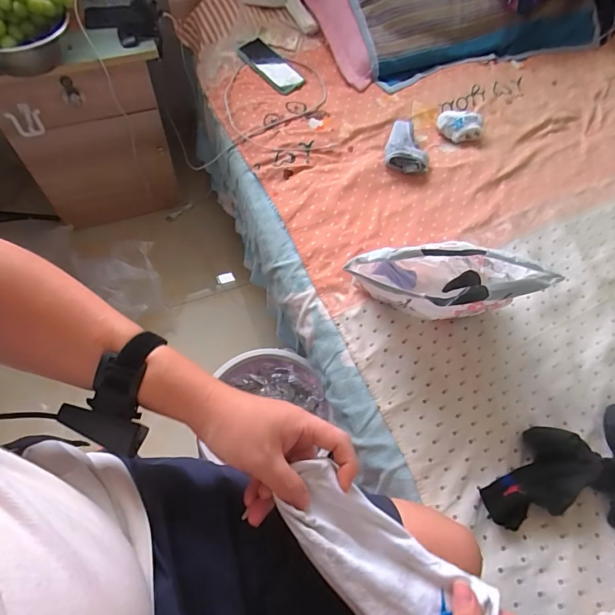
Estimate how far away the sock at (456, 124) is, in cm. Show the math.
Edge pixels: (436, 126), (483, 126)
True size ≈ 10.1 cm
Size in the image = 483 - 436 = 47 px
Focal length ≈ 410 px
Distance = focal length * true size / size in the image = 410 * 10.1 / 47 = 88.1 cm
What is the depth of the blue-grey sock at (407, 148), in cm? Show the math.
Edge pixels: (407, 120), (407, 174)
True size ≈ 11.2 cm
Size in the image = 174 - 120 = 54 px
Distance = focal length * true size / size in the image = 410 * 11.2 / 54 = 85.0 cm
